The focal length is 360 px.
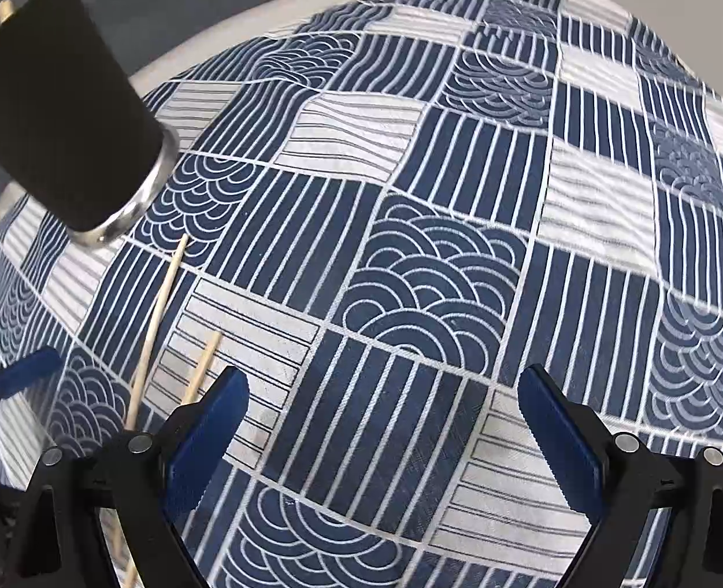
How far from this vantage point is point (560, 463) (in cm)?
7.8

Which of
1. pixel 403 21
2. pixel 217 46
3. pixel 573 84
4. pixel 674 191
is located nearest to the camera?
pixel 674 191

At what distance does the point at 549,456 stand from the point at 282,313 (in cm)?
12.3

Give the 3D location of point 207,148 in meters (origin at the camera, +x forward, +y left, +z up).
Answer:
(0.212, 0.106, 0.097)

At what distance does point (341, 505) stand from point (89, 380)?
161 mm

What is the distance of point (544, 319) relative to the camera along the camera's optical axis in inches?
5.52

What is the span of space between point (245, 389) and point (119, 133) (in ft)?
0.577

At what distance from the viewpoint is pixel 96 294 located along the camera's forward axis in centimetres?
18.3

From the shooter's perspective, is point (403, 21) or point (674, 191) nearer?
point (674, 191)

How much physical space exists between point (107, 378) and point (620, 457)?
8.97 inches

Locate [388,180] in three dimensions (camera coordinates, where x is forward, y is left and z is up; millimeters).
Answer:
(178, -14, 58)

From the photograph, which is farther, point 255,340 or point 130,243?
point 130,243

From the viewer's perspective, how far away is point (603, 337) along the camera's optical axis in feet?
0.433

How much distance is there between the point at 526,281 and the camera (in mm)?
147

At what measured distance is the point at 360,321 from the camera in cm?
15.3

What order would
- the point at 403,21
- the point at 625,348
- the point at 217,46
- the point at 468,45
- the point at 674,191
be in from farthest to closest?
the point at 217,46, the point at 403,21, the point at 468,45, the point at 674,191, the point at 625,348

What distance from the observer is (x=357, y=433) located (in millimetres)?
136

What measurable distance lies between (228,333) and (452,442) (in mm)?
110

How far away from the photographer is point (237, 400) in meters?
0.106

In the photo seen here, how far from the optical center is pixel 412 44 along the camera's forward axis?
0.727ft

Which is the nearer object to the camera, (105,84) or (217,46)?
(105,84)

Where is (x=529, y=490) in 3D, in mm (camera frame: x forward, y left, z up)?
(116, -66, -80)

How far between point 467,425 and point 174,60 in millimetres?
421
